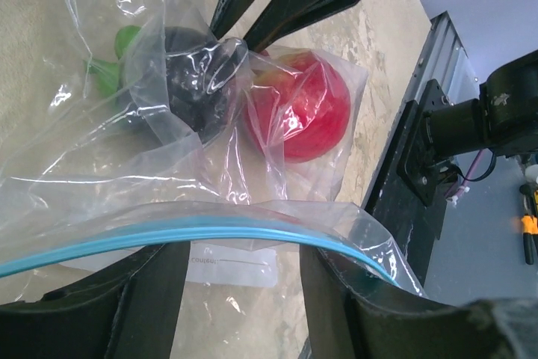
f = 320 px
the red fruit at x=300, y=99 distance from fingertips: 10 cm.
